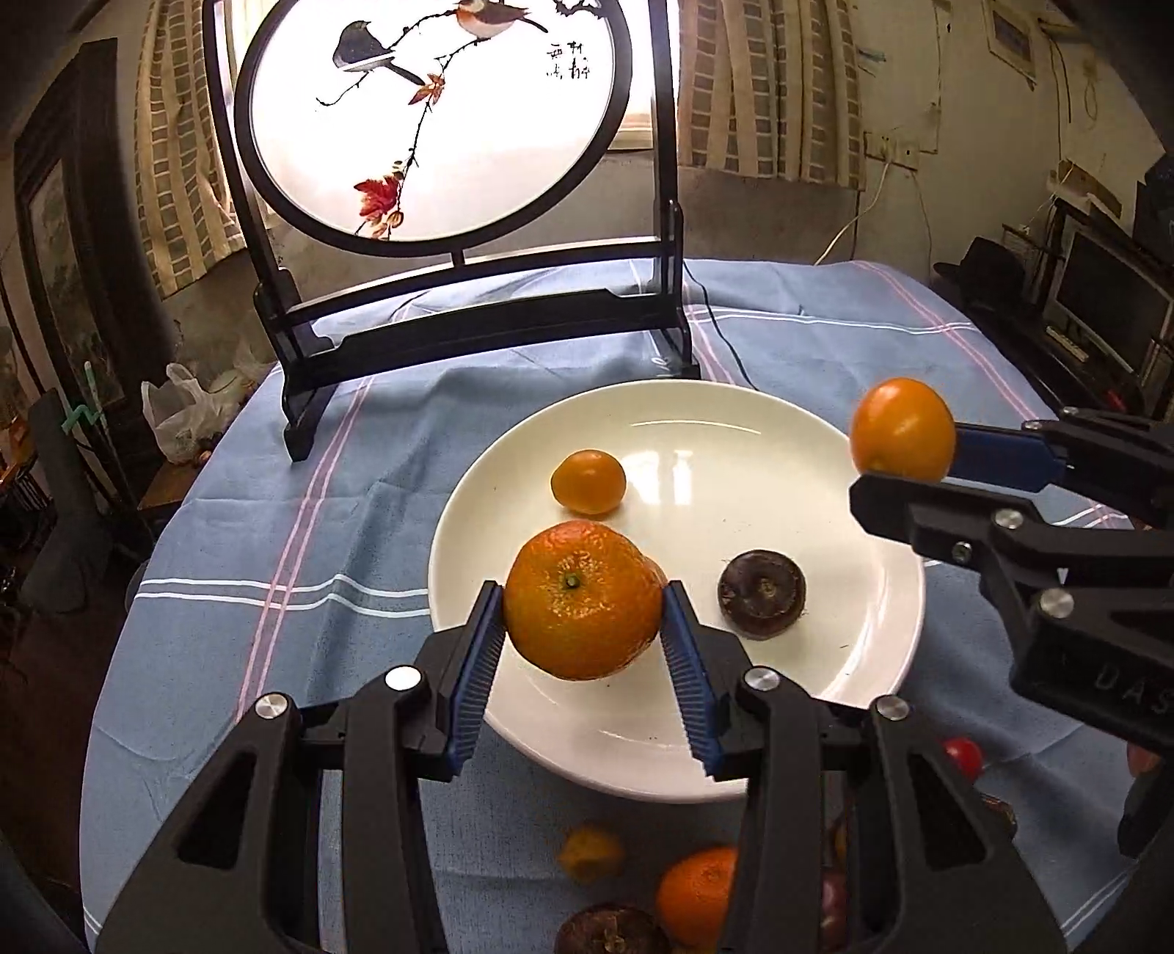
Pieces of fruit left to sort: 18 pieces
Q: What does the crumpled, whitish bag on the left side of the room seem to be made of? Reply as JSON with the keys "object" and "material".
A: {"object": "bag", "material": "plastic"}
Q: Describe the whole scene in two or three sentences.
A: Two black grippers are handling fruit over a table in a lived-in room, with a plate in the middle and more fruit near the front edge. Behind the plate stands a round decorative screen showing birds on a branch. Curtains hang at a bright window, and a monitor sits off to the right.
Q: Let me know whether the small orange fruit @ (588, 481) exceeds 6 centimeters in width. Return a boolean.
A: False
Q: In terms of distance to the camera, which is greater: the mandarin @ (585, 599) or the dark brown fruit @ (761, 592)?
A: The dark brown fruit.
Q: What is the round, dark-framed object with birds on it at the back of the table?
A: It is a decorative screen on a stand.
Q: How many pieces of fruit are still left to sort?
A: There are 18 pieces of fruit left to sort.
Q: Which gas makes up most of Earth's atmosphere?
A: Nitrogen
